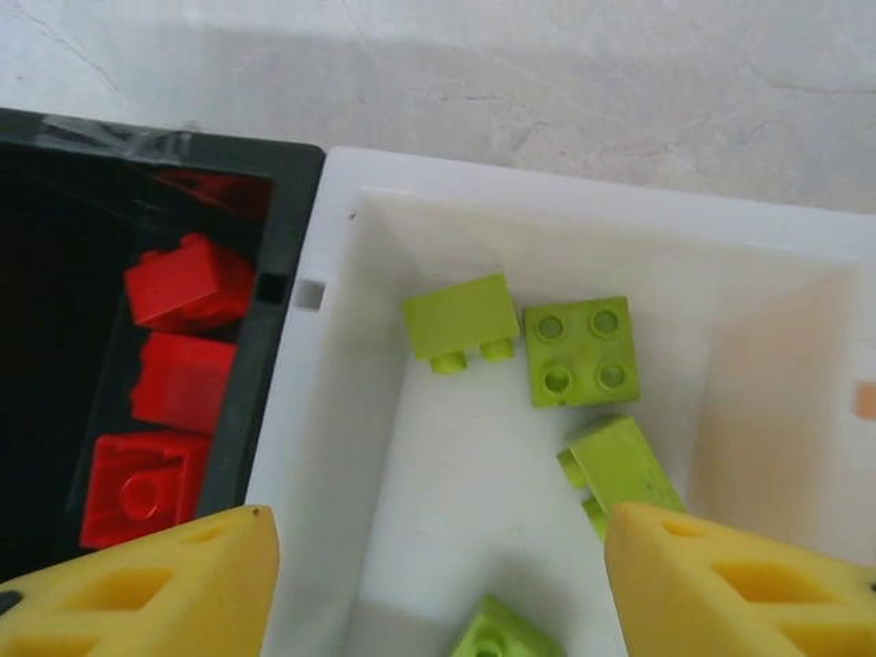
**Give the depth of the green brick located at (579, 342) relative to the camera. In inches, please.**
That's 6.4 in.

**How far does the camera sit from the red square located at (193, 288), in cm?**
About 17.5 cm.

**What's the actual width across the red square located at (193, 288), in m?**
I'd estimate 0.040 m.

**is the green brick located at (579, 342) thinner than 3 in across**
Yes.

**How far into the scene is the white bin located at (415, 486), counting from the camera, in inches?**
That's 7.2 in.

